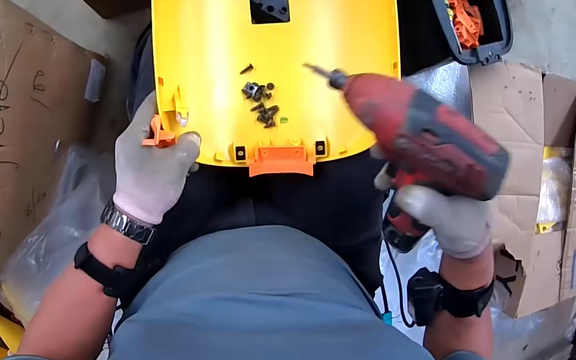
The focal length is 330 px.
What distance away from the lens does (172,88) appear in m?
0.339

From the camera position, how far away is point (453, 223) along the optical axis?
0.252 m

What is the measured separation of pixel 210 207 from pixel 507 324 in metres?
0.888

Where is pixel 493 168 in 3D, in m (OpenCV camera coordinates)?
(0.150, -0.008, 0.209)

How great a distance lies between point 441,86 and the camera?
0.878m

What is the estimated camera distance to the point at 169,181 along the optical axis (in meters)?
0.307

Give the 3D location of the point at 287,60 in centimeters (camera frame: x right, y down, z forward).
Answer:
(0.1, -14.6, 39.0)

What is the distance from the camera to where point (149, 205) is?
0.303 m

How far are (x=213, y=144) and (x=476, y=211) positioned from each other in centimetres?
28.5

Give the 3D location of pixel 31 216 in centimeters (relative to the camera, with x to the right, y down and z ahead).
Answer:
(-49.5, 7.3, 50.0)

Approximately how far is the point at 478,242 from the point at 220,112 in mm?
309

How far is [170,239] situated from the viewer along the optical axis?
1.258ft

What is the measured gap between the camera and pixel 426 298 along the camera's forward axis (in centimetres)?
31.8

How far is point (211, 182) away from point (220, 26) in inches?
7.68

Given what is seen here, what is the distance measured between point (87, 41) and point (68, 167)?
0.392 metres

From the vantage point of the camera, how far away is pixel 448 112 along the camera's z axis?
21.9 centimetres

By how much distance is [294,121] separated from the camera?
1.296 ft

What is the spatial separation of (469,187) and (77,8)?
3.273ft
